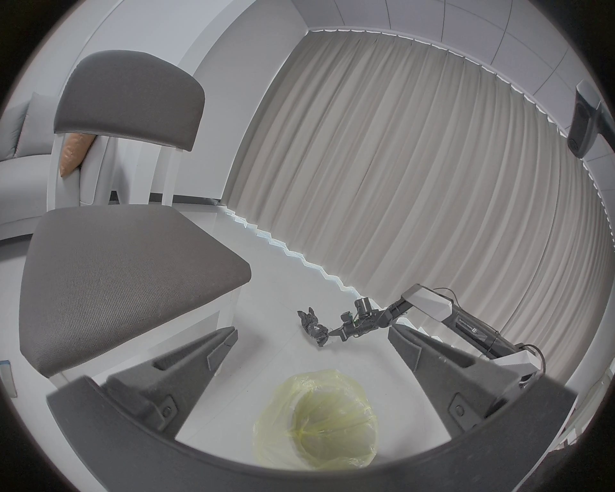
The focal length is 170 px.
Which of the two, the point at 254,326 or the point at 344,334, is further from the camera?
the point at 254,326

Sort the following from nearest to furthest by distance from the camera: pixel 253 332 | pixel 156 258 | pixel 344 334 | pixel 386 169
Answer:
1. pixel 156 258
2. pixel 344 334
3. pixel 253 332
4. pixel 386 169

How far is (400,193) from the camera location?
120.8 cm

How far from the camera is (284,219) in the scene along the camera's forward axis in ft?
5.48

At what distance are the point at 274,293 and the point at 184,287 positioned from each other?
0.83m

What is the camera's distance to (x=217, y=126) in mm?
1403

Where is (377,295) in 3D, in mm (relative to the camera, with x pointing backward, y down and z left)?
(-1366, 417, -613)

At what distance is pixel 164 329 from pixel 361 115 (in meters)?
1.85

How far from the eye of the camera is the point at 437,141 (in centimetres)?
102.0

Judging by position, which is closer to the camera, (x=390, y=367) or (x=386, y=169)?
(x=390, y=367)

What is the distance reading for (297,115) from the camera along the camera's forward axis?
1.47 meters

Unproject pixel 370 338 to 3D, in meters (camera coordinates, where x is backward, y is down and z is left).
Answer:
(-0.945, 0.583, -0.399)

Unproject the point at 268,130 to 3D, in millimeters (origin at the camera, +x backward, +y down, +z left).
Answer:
(-1617, -1329, 446)

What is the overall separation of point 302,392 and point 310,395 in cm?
3.2

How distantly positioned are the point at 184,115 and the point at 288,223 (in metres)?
1.40

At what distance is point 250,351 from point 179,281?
52.8 centimetres

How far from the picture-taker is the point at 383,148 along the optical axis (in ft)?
4.04

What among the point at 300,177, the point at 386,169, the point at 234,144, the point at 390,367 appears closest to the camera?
the point at 390,367

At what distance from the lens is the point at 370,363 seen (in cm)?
74.3

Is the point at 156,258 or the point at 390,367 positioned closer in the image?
the point at 156,258

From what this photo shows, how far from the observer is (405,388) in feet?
2.06

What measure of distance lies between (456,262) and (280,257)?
4.975ft

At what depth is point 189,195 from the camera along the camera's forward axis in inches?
62.53
